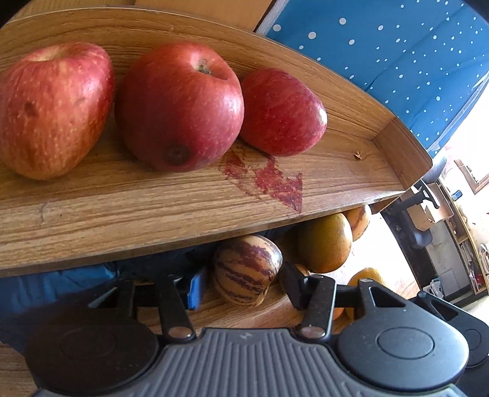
<question>If you packed items into a bag while scanning the picture left to right, would the large yellow-green fruit at <325, 239> go in after the purple-striped melon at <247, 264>?</question>
<answer>yes</answer>
<question>Which image direction, right or left, takes a centred tool away from the large yellow-green fruit at <325, 239>?</question>
<answer>left</answer>
<question>If this photo were printed on thin paper and viewed from the printed side, on which side would the blue cloth at <409, 61> be: left or right?</question>
<answer>right</answer>
